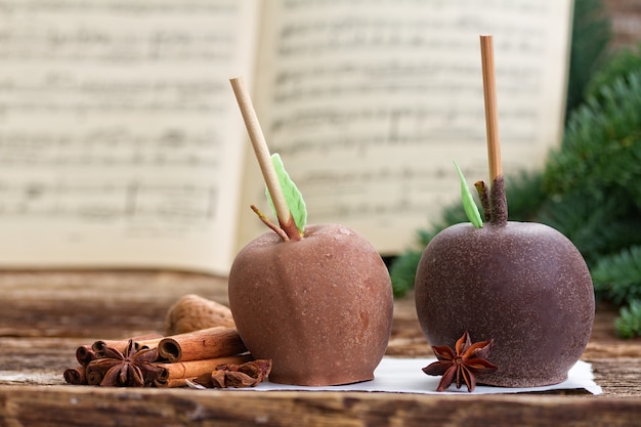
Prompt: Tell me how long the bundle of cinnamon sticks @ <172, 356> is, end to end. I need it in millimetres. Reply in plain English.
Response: Roughly 92 millimeters at its longest.

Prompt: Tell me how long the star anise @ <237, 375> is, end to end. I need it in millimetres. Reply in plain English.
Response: Roughly 34 millimeters at its longest.

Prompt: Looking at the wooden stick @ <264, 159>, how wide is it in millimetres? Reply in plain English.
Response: 6 millimeters or so.

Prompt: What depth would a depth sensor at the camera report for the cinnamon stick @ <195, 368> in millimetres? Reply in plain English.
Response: 591 millimeters, roughly.

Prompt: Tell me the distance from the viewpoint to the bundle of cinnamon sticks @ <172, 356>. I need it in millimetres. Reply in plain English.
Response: Looks like 596 millimeters.

